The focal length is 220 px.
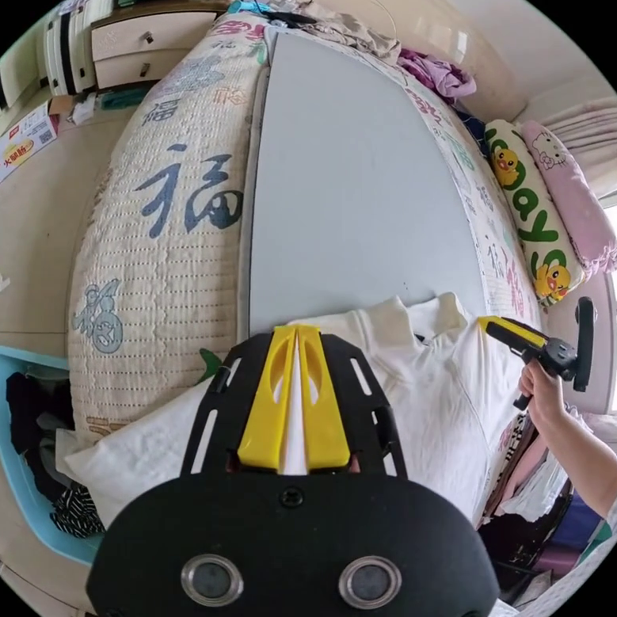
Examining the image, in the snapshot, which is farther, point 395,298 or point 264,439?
point 395,298

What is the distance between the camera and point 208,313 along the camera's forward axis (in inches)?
6.87

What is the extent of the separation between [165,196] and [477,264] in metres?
0.526

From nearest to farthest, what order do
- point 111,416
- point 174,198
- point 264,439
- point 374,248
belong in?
1. point 264,439
2. point 111,416
3. point 174,198
4. point 374,248

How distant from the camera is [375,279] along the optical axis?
0.231 meters

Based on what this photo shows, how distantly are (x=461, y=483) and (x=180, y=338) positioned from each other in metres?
0.474

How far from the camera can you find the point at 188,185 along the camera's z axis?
18.5 centimetres

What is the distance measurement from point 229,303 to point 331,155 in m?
0.226

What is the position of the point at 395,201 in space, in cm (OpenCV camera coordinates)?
(12.3, -15.0, 28.1)

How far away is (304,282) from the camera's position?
0.648ft

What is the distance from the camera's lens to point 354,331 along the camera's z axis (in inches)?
7.49

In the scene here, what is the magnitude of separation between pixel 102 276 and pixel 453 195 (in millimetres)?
600

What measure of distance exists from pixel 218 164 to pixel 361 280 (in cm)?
19.6

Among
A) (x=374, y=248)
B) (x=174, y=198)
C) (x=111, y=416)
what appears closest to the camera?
(x=111, y=416)

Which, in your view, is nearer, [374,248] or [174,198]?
[174,198]

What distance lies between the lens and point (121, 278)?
5.98 inches

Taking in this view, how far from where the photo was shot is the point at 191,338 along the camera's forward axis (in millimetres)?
166

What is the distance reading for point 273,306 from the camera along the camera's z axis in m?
0.182

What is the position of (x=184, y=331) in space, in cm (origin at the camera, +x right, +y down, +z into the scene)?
(-10.1, 1.8, 16.5)

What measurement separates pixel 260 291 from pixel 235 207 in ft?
0.298

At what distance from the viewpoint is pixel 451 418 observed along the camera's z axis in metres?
0.252

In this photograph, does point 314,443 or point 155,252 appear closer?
point 314,443

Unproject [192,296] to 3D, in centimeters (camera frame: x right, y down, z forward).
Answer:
(-9.7, -1.1, 17.2)
